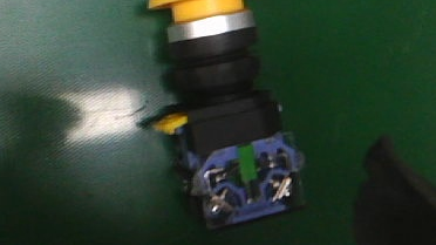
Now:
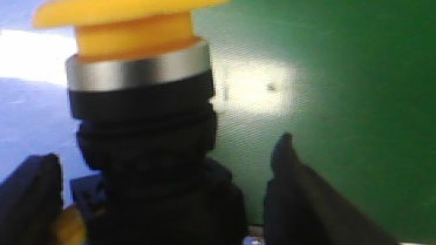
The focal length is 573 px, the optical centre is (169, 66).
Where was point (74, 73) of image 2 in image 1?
moved
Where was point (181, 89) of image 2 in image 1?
moved
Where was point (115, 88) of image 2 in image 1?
moved
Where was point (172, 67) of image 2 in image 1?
moved
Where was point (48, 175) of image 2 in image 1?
on the gripper
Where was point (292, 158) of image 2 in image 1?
on the gripper
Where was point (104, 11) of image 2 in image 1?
moved
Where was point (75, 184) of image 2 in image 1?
on the gripper
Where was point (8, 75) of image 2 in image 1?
out of view
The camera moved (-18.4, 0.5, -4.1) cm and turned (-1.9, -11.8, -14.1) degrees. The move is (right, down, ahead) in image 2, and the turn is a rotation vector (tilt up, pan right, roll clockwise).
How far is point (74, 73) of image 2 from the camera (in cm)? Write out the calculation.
Match in image 1: it moved, so can't triangulate
Depth by eye ≈ 11.2 cm
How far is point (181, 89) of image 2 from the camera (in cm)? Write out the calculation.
Match in image 1: it moved, so can't triangulate
Depth by eye ≈ 11.0 cm
